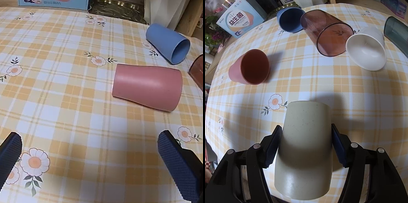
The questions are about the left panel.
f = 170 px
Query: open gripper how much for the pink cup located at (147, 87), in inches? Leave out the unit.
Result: 2.5
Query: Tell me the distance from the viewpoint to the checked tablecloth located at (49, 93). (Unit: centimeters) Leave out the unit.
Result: 27.5
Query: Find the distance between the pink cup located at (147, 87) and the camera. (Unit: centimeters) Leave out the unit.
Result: 23.9
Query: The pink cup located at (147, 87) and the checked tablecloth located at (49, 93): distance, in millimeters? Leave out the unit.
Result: 157
